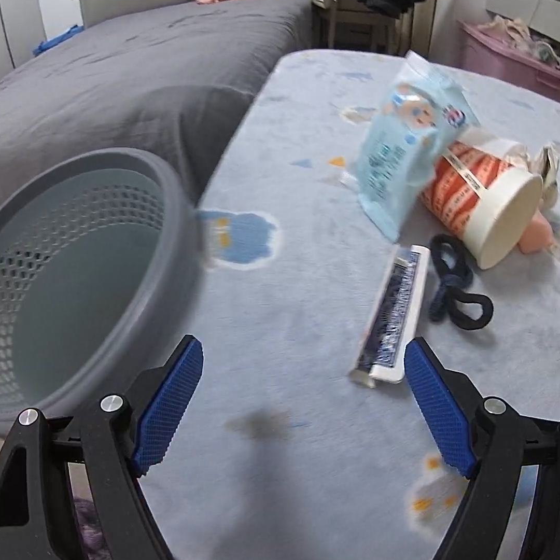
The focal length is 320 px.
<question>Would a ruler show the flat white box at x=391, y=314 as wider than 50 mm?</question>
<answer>nope</answer>
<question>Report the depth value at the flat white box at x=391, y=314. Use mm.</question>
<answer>About 157 mm.</answer>
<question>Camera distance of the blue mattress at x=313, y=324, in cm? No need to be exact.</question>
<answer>The depth is 17 cm.</answer>
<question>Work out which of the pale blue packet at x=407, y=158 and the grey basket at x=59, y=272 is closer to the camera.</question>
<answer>It's the pale blue packet.</answer>
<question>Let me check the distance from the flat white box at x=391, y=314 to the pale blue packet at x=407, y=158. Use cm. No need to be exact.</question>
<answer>About 9 cm.</answer>
